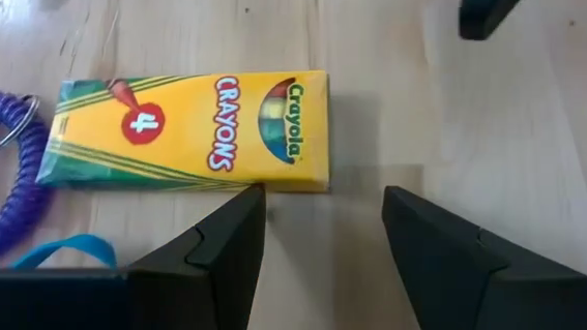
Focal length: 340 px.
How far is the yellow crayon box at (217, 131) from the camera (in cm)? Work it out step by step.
Physical span ≈ 9.2 cm
Edge pixels: (51, 131), (328, 131)
Span in pixels = 328 − 51 = 277 px
Distance from the camera = focal length × physical span ÷ span in pixels = 340 × 9.2 ÷ 277 = 11.3 cm
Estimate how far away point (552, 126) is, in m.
0.11
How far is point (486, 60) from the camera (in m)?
0.12
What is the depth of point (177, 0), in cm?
13.8
